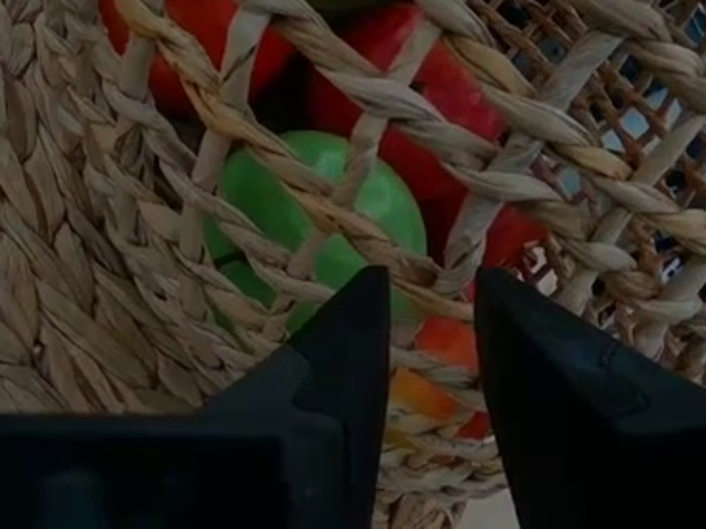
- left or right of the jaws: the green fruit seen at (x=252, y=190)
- Left.
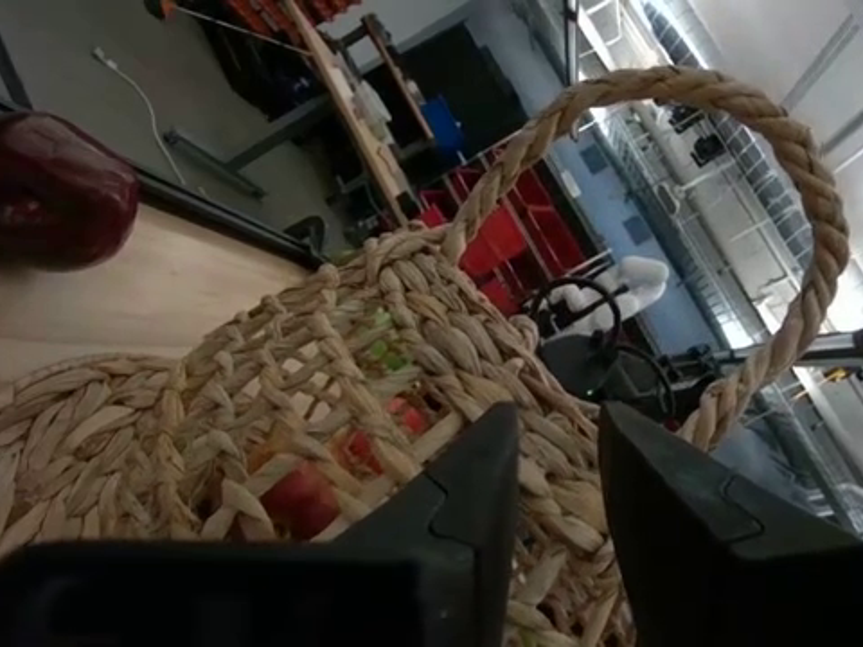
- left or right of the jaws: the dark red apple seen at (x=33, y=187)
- Left.
